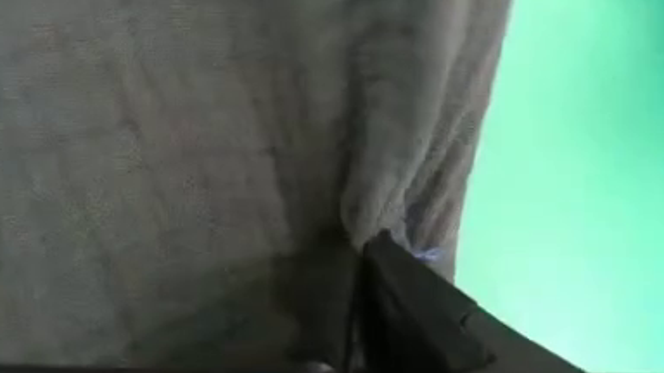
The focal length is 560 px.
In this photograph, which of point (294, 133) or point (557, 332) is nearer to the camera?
point (294, 133)

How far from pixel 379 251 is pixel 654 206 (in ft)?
0.29

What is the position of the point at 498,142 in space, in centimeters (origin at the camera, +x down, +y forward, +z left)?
(-1.0, 12.7, -3.7)

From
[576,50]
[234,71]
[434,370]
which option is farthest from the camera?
[576,50]

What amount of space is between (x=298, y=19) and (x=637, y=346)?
0.12 metres

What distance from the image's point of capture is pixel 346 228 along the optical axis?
0.11 meters

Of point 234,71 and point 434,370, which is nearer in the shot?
point 434,370

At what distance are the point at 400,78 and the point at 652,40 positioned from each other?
0.248ft

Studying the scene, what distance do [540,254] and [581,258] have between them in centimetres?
1.3

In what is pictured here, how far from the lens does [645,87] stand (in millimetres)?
143

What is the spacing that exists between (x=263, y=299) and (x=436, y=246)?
3.9cm

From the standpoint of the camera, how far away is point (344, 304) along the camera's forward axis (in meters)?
0.08

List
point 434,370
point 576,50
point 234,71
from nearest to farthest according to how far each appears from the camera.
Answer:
point 434,370, point 234,71, point 576,50

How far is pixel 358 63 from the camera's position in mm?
106

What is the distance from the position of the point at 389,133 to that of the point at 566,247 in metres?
0.06

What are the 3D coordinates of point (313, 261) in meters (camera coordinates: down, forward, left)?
(0.012, 0.092, 0.003)

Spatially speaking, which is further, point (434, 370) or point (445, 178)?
point (445, 178)

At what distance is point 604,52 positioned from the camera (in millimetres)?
136

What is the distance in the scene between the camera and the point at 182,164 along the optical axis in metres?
0.09

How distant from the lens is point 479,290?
0.424 ft

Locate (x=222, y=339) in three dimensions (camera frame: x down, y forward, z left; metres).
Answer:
(0.028, 0.101, 0.020)

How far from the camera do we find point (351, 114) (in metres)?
0.11

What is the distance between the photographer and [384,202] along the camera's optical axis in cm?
10.8
